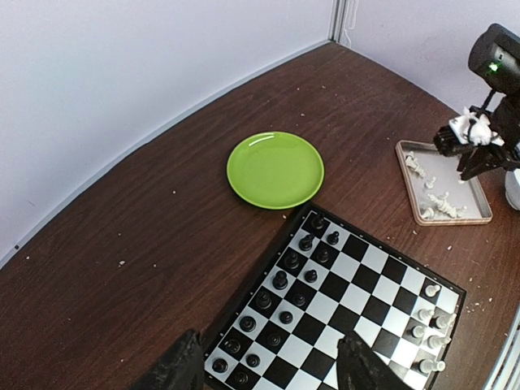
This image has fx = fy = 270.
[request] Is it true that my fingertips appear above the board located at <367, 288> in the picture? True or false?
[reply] False.
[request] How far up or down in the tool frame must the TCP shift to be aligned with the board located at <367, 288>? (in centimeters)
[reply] In the gripper frame, the vertical correction needed to align with the board located at <367, 288> is 14.8 cm down.
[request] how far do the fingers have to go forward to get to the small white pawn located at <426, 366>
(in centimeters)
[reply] 9.2 cm in the pointing direction.
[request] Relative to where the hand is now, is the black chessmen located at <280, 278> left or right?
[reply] Right for the black chessmen located at <280, 278>.
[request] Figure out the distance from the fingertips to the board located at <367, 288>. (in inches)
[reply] About 10.7 in.
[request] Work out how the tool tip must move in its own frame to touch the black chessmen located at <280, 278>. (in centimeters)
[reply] Go 1.4 cm right, 13.4 cm down and 20.0 cm forward.
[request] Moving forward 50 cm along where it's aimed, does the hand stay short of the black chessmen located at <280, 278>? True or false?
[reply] false
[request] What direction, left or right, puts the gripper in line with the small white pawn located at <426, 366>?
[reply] Pretty sure it's right.
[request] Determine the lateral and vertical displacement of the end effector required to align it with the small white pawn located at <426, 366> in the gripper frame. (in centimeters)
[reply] It's 19.7 cm right and 20.5 cm down.
